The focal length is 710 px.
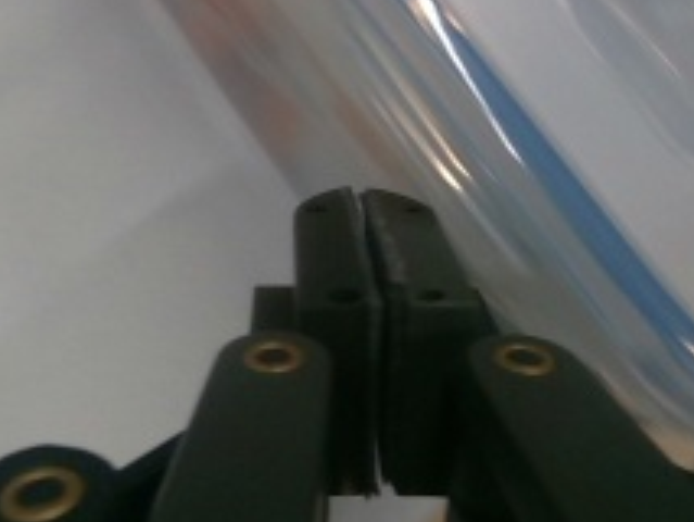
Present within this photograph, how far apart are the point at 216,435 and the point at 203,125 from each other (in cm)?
9.6

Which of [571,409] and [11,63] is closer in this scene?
[571,409]

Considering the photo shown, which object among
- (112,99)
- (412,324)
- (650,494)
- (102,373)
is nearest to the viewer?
(650,494)

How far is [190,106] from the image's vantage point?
14.9 centimetres

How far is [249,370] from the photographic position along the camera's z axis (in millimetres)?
75

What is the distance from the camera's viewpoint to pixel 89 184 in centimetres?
13.6

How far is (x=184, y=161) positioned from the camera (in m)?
0.14

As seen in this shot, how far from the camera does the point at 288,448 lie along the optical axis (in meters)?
0.06

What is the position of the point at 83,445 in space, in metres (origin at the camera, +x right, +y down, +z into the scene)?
(-0.045, 0.032, 0.118)

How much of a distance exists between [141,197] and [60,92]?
29 millimetres

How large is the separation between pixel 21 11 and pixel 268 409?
0.12 m

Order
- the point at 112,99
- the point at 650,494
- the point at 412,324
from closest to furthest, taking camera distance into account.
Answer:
the point at 650,494 → the point at 412,324 → the point at 112,99

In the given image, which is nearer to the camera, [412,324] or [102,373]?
[412,324]

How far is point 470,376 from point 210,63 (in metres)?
0.10

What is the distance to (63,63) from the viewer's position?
0.474ft

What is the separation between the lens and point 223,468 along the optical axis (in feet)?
0.20

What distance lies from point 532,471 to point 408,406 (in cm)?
2.4

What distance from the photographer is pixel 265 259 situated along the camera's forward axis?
5.57 inches

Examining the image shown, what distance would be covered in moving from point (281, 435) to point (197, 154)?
0.303 feet

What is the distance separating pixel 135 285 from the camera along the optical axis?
13.1 cm

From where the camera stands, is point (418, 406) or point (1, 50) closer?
point (418, 406)

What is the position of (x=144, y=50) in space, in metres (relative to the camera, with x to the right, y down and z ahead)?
(-0.044, -0.046, 0.151)

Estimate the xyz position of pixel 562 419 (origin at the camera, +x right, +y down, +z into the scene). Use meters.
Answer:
(0.020, 0.015, 0.068)
